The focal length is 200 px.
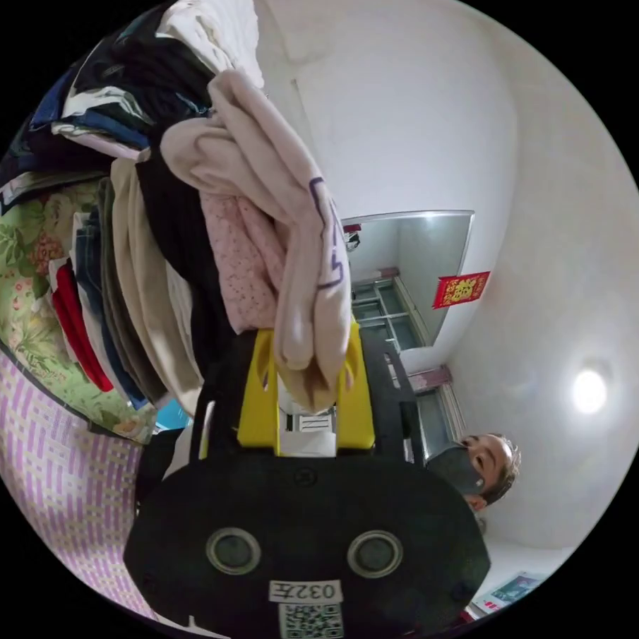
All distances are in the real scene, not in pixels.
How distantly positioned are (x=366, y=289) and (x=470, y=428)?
126.46 inches

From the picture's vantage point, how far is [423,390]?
10.168 ft

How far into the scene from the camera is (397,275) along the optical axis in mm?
3952

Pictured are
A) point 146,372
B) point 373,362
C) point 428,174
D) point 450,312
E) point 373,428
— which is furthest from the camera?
point 450,312

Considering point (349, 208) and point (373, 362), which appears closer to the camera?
point (373, 362)

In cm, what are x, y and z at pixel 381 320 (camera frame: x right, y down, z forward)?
(124.1, 2.7, 385.4)

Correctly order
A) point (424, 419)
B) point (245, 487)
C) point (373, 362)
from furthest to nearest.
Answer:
point (424, 419) > point (373, 362) > point (245, 487)

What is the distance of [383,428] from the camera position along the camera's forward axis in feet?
0.210

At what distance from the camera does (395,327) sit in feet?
12.237

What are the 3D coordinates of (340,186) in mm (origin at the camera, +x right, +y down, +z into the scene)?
(150, -915, 1194)

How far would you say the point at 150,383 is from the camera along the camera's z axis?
6.93 inches

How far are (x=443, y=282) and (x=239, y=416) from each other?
2.138 m

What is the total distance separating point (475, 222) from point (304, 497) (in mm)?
1992

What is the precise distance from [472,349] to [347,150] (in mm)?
2652

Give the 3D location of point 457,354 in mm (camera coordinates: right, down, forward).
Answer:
(2110, 527, 2576)

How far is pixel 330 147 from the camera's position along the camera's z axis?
0.987 metres

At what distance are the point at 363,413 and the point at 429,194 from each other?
166.5 cm

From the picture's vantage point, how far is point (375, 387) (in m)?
0.078

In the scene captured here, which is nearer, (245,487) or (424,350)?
(245,487)

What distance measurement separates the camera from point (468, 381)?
230.9 cm

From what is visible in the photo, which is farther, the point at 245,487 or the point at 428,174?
the point at 428,174

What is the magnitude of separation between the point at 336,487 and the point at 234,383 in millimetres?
57

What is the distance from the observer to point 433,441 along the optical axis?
8.464 feet
